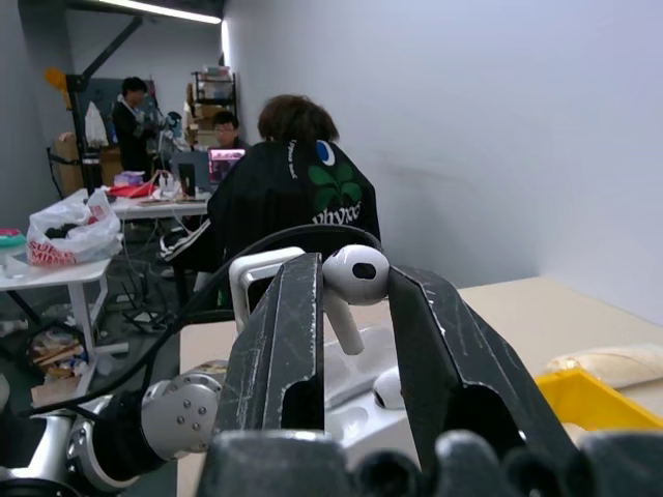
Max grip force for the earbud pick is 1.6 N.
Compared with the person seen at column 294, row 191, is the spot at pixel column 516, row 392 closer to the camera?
Yep.

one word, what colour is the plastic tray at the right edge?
yellow

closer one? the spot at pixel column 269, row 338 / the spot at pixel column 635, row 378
It's the spot at pixel column 269, row 338.

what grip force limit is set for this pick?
The grip force limit is 1.6 N.

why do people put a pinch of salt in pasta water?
to season the pasta

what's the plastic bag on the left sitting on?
a white table

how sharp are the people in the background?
a bit soft and grainy

